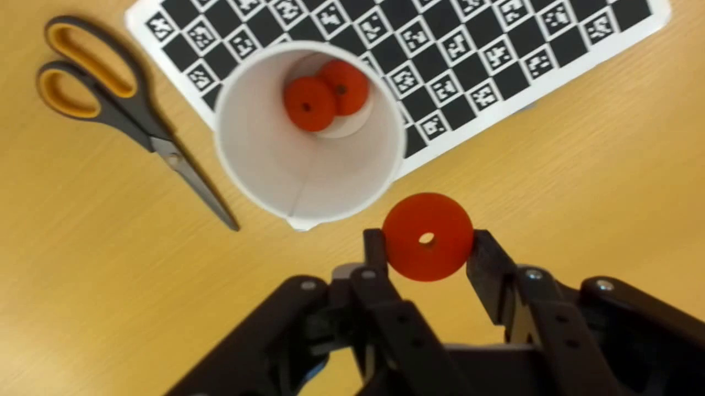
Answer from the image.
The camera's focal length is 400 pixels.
What's the depth of the white cup at (264,160) in this frame? Answer in a sentence.
The white cup at (264,160) is at a depth of 22.9 cm.
Guess how far the orange token at (427,264) is from the lens. Answer in a sentence.
The photo places the orange token at (427,264) at a depth of 16.3 cm.
Camera-to-pixel (36,306) range? Answer in a sentence.
The camera sees pixel (36,306) at a depth of 42.1 cm.
Is pixel (443,91) in front of pixel (15,284), as seen from the camera? Write 1 for yes and 0 for no.
1
At what distance from the camera does pixel (642,235) appear? Answer in a sentence.
Pixel (642,235) has a depth from the camera of 36.0 cm.
Tell me the distance between the camera and pixel (304,161). Answer in a sentence.
From the viewpoint of this photo, pixel (304,161) is 25.9 cm away.
Tell which is farther away: pixel (139,36) or pixel (179,252). Answer in a sentence.
In this photo, of pixel (139,36) and pixel (179,252), the more distant one is pixel (179,252).
